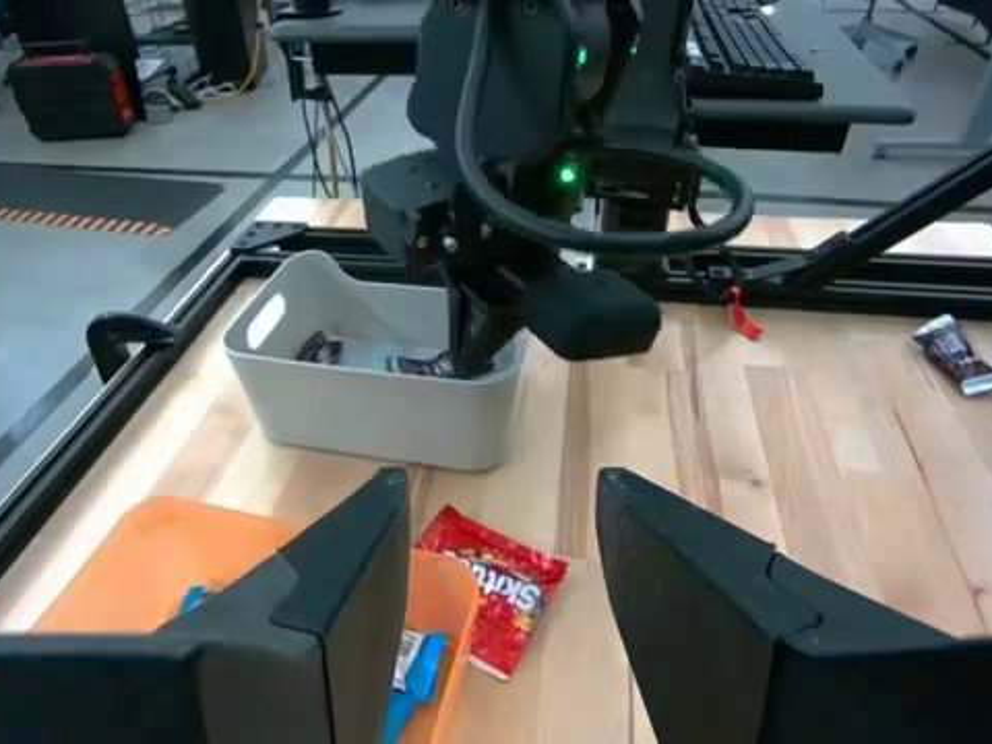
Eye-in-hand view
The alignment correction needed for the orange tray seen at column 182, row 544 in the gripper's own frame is 0.146 m left and 0.144 m down.
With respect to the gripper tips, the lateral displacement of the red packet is 0.030 m right.
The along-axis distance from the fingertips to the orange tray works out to 0.199 m.
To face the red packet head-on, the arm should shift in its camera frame down.
